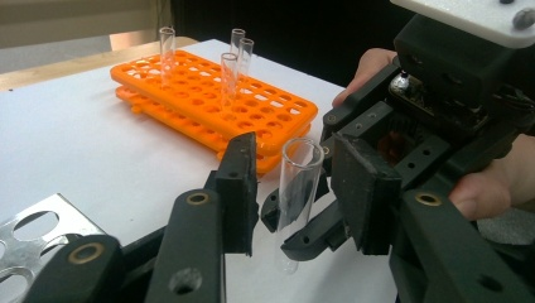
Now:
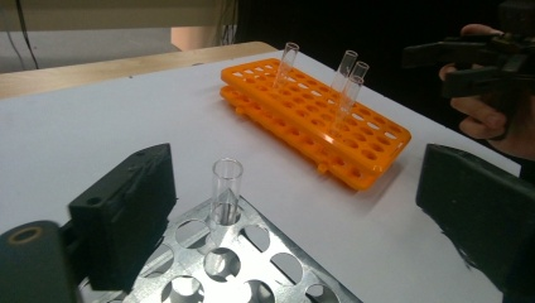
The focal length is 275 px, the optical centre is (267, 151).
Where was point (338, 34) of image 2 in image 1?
[275, 21]
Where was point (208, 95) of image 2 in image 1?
[107, 98]
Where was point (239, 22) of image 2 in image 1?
[175, 21]
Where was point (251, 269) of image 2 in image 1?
hidden
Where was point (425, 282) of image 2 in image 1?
[327, 256]
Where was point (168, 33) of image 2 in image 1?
[107, 42]
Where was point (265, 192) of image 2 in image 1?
[158, 192]
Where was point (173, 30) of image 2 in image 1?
[112, 38]
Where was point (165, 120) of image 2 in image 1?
[49, 132]
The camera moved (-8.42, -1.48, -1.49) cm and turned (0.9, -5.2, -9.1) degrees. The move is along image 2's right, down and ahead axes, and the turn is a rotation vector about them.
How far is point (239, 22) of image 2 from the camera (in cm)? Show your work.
Same point in image 1: (175, 21)
Lens distortion: small
Without the rotation = (175, 21) rotated by (-0.9, 5.2, 9.1) degrees = (223, 18)
Shift in x = 223 - 239 = -16 px
Pixels from centre = 223 - 267 = -44 px
Depth = (focal length * move right - pixels from centre * move ahead) / shift = (275 * (-8.42) - (-44) * (-1.49)) / (-16) = (-2315.5 - 65.56) / (-16) = -2381.06 / (-16) = 148.8 cm
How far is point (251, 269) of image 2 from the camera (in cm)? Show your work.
Same point in image 1: hidden, so can't triangulate
Depth by eye ≈ 14.0 cm
